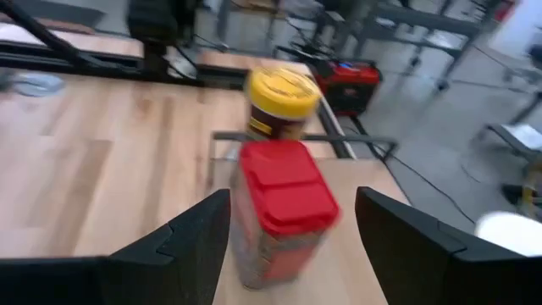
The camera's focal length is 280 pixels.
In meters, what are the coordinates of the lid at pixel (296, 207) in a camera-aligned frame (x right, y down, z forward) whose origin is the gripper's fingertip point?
0.004, 0.009, 0.034
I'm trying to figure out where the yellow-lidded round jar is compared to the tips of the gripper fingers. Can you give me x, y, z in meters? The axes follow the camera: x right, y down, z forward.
-0.002, -0.057, 0.066
